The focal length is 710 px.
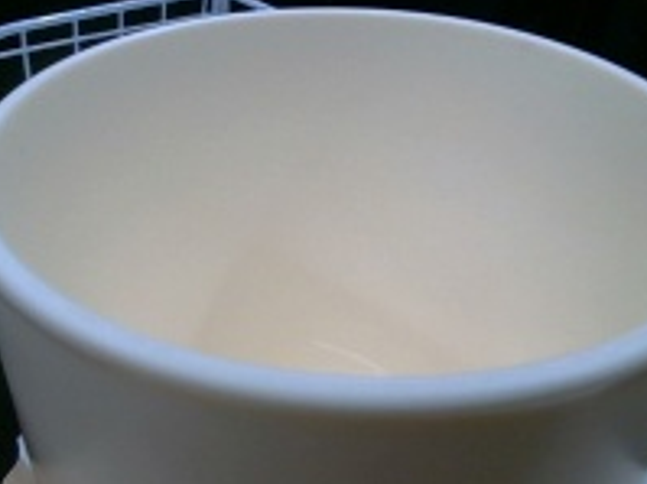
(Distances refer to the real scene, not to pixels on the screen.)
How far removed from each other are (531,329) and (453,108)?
0.037m

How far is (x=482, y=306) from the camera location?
0.408 feet

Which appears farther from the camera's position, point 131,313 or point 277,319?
point 277,319

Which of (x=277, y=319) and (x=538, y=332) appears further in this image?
(x=277, y=319)

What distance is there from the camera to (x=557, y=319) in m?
0.106

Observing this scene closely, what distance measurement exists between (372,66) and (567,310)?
0.049 m

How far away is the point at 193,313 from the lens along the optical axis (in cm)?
13.1

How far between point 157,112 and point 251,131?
22 mm

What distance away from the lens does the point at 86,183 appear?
9.3cm

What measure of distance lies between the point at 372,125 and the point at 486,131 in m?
0.021

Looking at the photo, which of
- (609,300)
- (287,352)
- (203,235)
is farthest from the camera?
(287,352)

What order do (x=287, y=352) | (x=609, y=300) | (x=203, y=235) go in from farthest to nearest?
(x=287, y=352), (x=203, y=235), (x=609, y=300)

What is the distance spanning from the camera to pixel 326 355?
5.83 inches

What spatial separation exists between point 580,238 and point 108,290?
0.068 meters

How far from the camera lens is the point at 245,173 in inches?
4.91

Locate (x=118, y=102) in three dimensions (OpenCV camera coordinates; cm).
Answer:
(-2.8, -1.9, 9.4)

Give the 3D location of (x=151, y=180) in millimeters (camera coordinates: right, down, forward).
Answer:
(-27, -10, 108)

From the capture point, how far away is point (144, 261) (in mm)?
113

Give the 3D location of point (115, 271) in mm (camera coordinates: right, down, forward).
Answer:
(-32, 4, 106)

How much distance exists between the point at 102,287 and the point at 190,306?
0.029m

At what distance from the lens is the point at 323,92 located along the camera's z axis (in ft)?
0.394

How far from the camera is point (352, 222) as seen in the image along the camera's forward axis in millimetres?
134

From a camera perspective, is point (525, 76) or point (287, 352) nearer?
point (525, 76)
